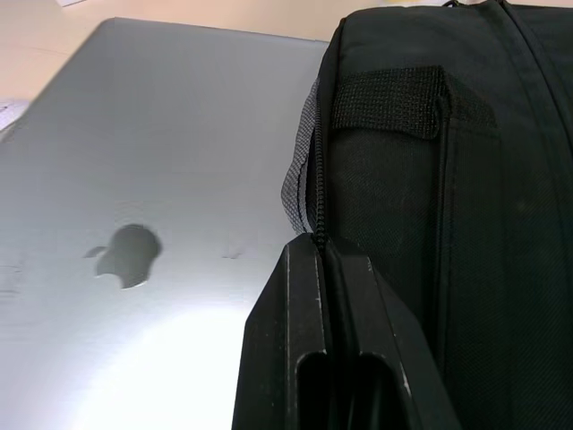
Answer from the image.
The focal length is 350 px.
Prompt: What distance separates the spot at pixel (406, 80) from the camera? Use centimetres. Format: JSON
Response: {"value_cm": 14.0}

Prompt: Checking: how far is the spot at pixel (328, 279) from my camera right now? Use centimetres. Format: JSON
Response: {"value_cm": 7.6}

Prompt: the camera and the spot at pixel (523, 47) less than 10 cm apart? Format: JSON
Response: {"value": false}

Prompt: Estimate the depth separation of the spot at pixel (416, 115) relative to the spot at pixel (322, 146). Use centimetres. Format: JSON
Response: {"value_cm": 2.9}

Prompt: Looking at this photo, what's the depth of the spot at pixel (207, 244)? Use centimetres. Format: JSON
Response: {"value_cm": 12.8}

Prompt: Work out how far the spot at pixel (429, 116) is from the camera's viewpoint. Use centimetres. Format: JSON
Response: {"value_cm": 12.8}

